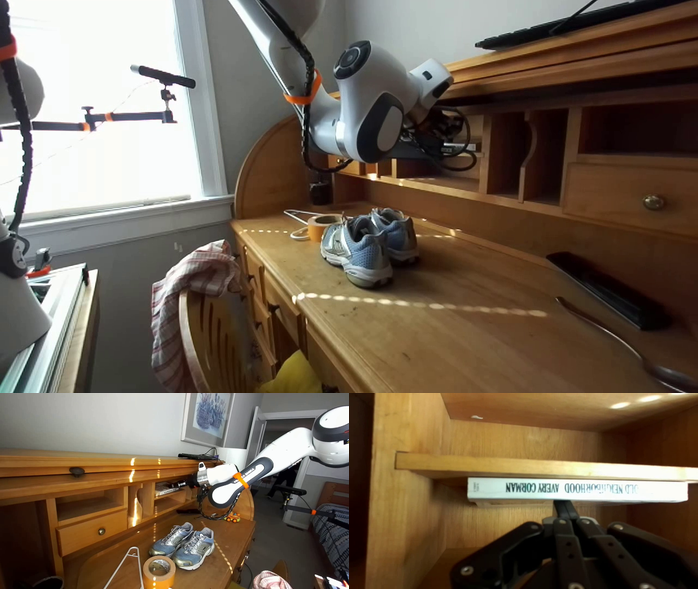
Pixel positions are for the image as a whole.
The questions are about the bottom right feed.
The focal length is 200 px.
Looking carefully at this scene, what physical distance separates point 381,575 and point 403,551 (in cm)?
1.5

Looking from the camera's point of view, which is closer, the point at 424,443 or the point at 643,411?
the point at 424,443

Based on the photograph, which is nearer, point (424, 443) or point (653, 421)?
point (424, 443)

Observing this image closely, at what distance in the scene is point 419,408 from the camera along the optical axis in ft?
0.415

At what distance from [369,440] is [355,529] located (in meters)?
0.094

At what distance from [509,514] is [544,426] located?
0.127m

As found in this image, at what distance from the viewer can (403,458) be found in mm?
109

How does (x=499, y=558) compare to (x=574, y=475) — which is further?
(x=574, y=475)

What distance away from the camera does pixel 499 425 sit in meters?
0.263

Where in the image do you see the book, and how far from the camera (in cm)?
(537, 489), 13.8 cm

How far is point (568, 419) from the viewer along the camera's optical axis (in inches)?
9.69

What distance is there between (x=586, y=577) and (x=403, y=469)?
10.6 centimetres

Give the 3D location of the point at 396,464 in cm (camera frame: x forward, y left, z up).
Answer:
(10.8, 7.0, 1.5)

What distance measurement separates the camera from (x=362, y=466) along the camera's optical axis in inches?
8.03

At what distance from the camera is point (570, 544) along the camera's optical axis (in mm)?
97

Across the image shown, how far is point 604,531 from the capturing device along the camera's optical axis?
12.1 centimetres

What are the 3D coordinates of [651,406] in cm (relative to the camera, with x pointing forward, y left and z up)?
(21.3, -13.5, 9.0)

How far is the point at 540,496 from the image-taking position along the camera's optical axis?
0.139 m
